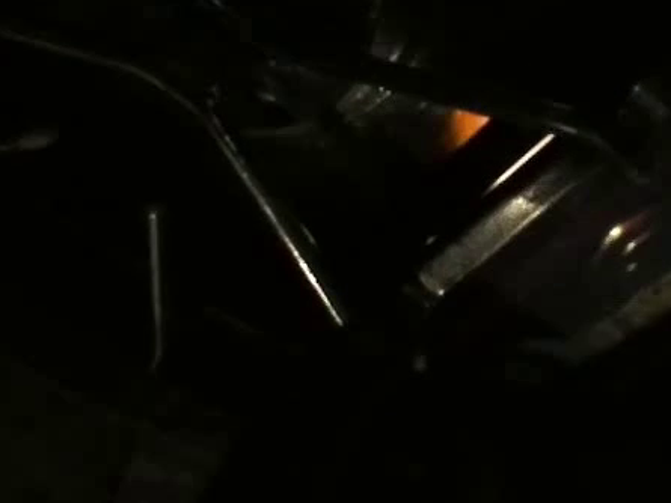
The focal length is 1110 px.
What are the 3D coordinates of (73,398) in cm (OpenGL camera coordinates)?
(-9.8, -5.6, -45.3)

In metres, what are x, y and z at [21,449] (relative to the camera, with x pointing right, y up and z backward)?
(-0.110, -0.071, -0.428)

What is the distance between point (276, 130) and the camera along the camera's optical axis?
34.4 cm

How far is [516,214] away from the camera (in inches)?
13.50

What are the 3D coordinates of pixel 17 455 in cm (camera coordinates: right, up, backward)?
(-11.1, -7.3, -42.7)

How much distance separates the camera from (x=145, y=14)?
0.32 m

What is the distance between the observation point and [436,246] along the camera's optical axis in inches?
14.12

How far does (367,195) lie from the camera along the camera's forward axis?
360mm

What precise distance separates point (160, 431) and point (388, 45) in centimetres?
21.4

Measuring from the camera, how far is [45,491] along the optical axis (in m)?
0.42

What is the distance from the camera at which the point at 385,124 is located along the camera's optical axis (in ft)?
1.11

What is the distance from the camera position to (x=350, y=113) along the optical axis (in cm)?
33.9

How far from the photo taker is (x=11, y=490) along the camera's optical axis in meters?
0.42
